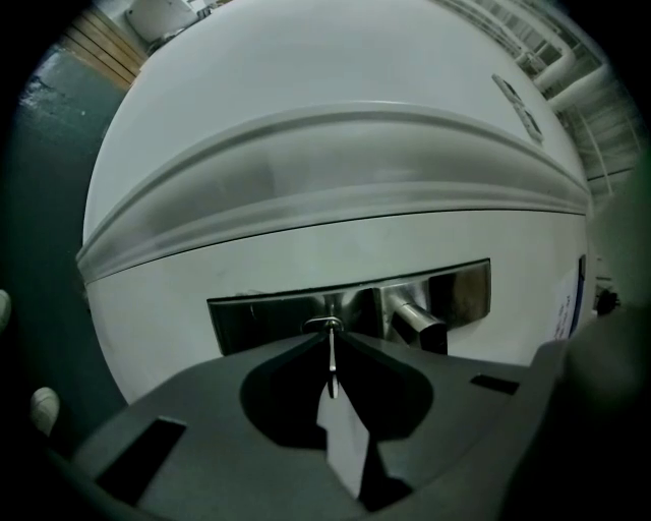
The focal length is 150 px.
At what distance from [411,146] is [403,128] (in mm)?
19

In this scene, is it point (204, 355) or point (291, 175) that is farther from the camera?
point (204, 355)

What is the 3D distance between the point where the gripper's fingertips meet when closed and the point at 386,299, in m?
0.05

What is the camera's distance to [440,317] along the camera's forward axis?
128 millimetres

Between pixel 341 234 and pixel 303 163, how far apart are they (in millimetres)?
73

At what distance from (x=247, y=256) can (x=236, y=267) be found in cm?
1.7

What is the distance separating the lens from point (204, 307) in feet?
0.47

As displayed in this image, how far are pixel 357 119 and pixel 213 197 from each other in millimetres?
157

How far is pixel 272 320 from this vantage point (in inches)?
5.30

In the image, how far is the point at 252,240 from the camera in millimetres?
142

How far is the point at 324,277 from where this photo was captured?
0.14 m

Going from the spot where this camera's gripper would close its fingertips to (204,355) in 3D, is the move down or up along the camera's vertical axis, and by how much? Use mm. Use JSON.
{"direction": "down", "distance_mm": 70}

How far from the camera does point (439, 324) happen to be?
0.271ft

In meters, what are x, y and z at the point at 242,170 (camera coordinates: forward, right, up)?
(0.121, -0.079, 0.083)

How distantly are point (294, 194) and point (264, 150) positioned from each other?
1.98 inches

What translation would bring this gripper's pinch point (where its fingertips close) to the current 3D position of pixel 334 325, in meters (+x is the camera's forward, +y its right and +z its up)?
(0.024, -0.002, -0.007)

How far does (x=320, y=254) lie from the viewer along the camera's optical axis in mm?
141

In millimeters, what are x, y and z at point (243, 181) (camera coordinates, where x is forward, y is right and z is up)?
(125, -79, 73)

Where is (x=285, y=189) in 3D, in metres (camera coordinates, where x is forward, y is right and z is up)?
(0.131, -0.039, 0.064)

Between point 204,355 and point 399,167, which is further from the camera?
point 204,355

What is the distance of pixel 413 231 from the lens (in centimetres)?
13.8

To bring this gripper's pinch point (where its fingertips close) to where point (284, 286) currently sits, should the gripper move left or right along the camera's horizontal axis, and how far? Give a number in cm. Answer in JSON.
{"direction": "left", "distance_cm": 4.9}

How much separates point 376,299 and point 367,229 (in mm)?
65

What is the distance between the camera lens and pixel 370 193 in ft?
0.44
